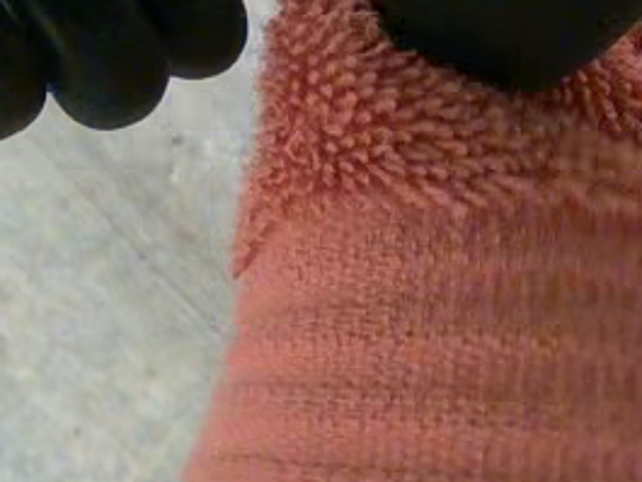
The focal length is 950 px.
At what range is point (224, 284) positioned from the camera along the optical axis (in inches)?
29.54

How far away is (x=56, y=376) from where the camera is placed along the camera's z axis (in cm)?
69.2

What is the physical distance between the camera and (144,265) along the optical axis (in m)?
0.73

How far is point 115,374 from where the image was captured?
708mm

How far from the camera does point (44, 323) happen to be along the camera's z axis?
0.69 metres

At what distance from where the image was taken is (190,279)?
2.426 feet

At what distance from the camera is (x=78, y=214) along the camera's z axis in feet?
2.35
